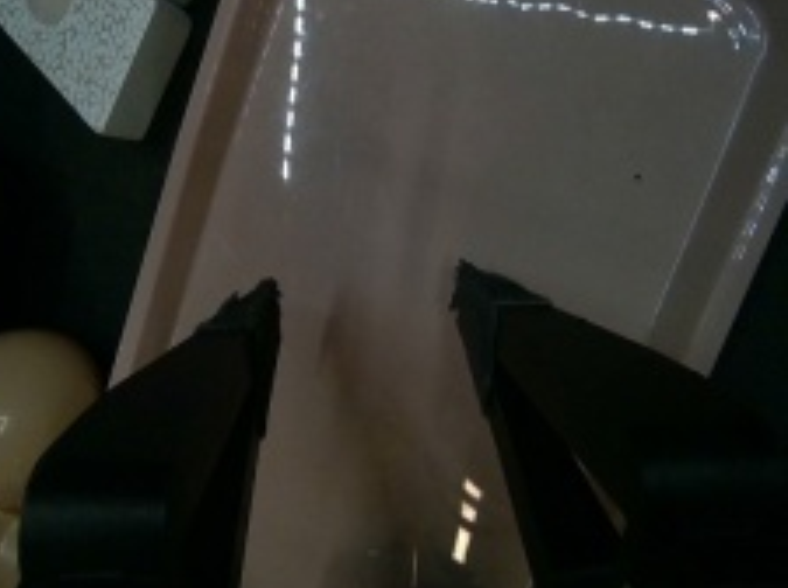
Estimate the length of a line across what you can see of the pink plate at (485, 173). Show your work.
Physical size ≈ 14.9 cm
Edges: (178, 151), (730, 321)
Apparent size = √((730 − 178)² + (321 − 151)²) = 578 px
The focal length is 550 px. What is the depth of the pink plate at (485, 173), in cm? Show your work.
Distance = focal length × physical size ÷ apparent size = 550 × 14.9 ÷ 578 = 14.2 cm
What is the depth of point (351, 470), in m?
0.161
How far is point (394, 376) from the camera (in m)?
0.157
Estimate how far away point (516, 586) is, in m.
0.146
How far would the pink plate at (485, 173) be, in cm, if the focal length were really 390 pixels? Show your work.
Distance = focal length × physical size ÷ apparent size = 390 × 14.9 ÷ 578 = 10.1 cm
